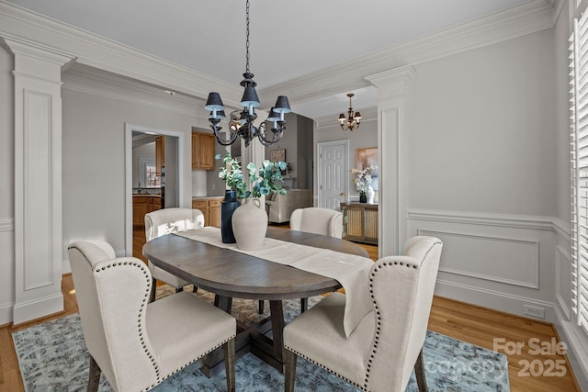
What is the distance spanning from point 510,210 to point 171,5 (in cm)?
338

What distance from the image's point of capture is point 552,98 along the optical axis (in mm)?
2217

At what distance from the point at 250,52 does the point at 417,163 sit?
2186mm

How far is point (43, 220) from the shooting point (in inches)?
95.5

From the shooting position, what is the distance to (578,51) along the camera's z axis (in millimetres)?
1548

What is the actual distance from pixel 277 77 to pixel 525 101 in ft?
8.98

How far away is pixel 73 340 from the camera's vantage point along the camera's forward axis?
2.03 metres

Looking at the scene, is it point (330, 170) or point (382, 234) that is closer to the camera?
point (382, 234)

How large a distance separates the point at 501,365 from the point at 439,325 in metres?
0.52

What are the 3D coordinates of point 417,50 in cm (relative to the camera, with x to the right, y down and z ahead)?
(128, -151, 284)

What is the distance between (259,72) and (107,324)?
10.9 ft

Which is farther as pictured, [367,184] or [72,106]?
[367,184]

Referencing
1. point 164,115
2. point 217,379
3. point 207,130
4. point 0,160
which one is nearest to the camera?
point 217,379

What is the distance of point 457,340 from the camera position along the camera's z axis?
6.64ft

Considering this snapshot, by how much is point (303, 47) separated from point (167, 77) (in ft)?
5.50

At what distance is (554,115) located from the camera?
2.21m

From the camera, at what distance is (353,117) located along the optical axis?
16.0ft

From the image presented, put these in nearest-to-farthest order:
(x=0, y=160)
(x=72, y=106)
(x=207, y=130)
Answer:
(x=0, y=160) → (x=72, y=106) → (x=207, y=130)

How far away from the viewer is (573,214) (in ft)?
5.45

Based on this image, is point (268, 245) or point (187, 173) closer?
point (268, 245)

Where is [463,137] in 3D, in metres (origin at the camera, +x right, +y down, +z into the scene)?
(1.63, -0.57, 2.63)

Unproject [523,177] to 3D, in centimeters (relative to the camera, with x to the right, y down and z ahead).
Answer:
(198, -16, 236)

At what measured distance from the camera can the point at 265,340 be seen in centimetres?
180
